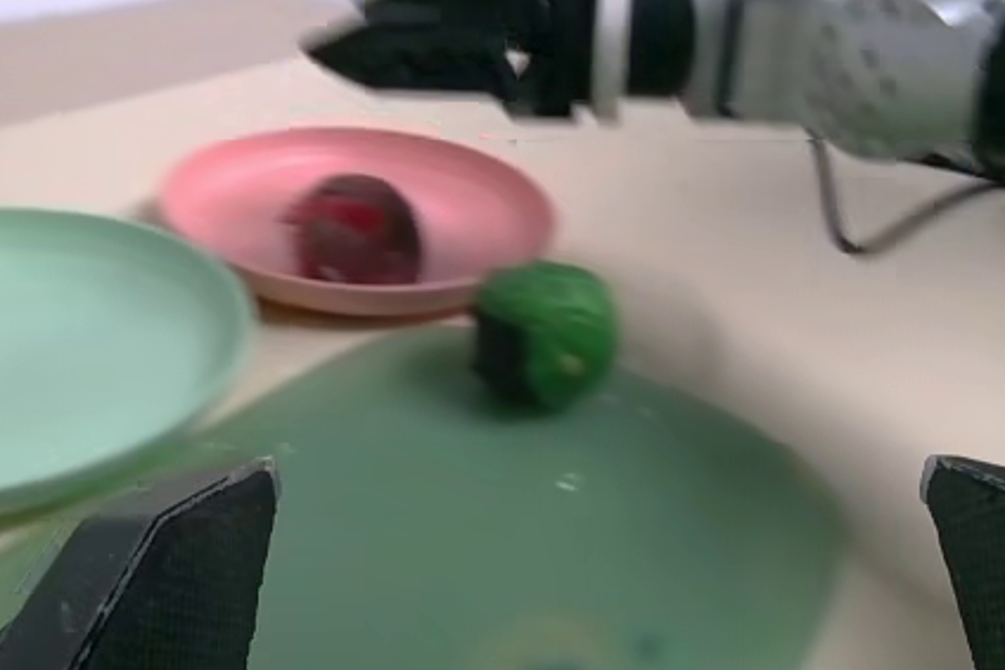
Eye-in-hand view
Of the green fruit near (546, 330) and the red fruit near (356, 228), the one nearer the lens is the green fruit.
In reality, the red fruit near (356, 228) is 2.1 inches wide.
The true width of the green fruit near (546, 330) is 2.0 inches.
